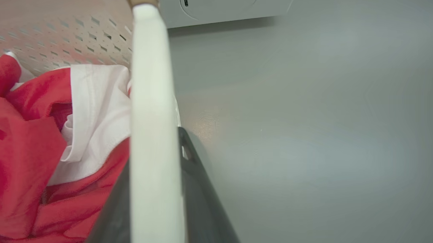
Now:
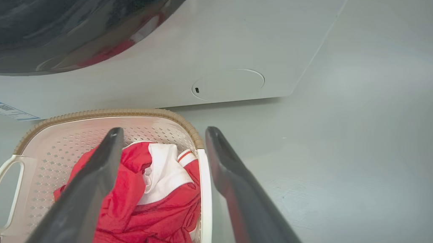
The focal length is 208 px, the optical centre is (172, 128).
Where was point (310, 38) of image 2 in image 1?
out of view
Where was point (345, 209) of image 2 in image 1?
[354, 119]
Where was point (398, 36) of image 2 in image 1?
out of view
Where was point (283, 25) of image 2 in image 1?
out of view
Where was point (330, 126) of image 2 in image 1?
[340, 16]
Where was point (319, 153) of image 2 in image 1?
[323, 51]
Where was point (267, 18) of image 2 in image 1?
out of view
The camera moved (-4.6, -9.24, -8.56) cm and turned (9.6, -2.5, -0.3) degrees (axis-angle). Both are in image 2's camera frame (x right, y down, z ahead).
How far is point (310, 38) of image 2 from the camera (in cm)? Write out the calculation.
Match in image 1: out of view, so can't triangulate
Depth ≈ 23.9 cm
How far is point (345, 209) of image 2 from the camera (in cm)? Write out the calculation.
Match in image 1: (354, 119)
Lens distortion: too large to triangulate
Depth ≈ 29.8 cm
